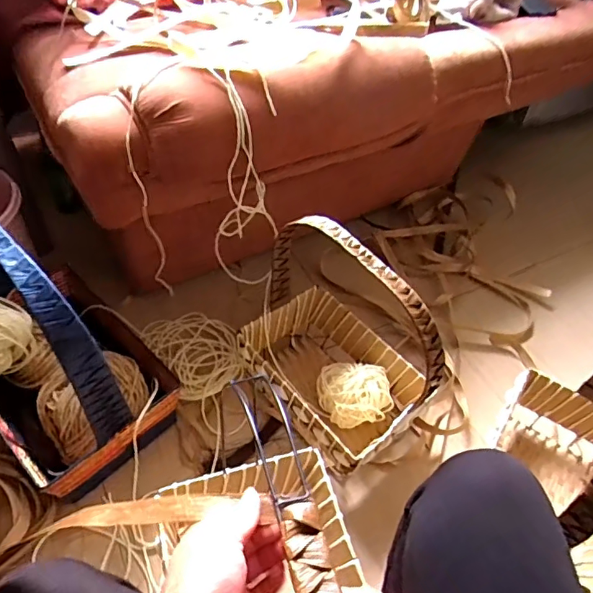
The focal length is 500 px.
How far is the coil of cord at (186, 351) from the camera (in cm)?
112.0
